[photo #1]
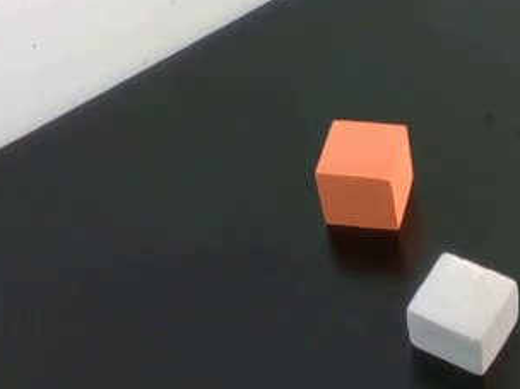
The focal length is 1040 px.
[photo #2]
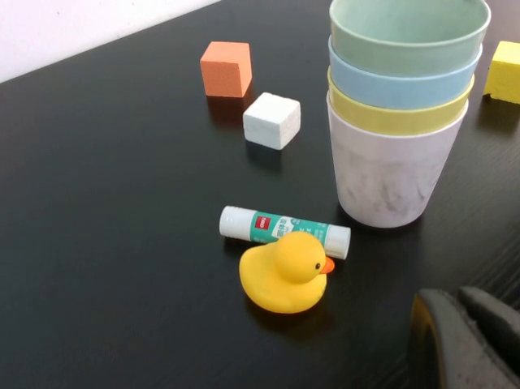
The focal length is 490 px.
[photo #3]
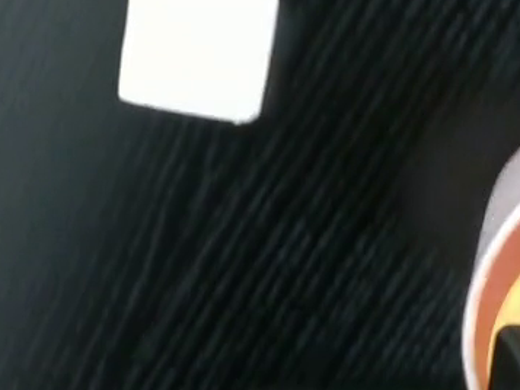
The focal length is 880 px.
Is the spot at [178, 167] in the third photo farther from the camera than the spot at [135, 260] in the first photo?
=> no
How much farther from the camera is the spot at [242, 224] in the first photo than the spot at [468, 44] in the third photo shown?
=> 27.2 centimeters
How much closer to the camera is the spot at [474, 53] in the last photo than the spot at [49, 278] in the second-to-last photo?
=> 7.1 centimeters
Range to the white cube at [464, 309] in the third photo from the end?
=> 41.7 centimeters
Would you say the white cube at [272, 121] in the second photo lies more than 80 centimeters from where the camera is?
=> no
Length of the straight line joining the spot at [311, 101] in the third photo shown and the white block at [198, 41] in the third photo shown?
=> 4.0 centimeters
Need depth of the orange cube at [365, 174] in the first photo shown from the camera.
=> 46.6 centimeters
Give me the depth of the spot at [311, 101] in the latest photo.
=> 25.2 centimeters
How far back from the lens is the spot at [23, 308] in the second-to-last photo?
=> 30.0 centimeters
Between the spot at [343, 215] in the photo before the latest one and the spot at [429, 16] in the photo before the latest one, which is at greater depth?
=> the spot at [343, 215] in the photo before the latest one
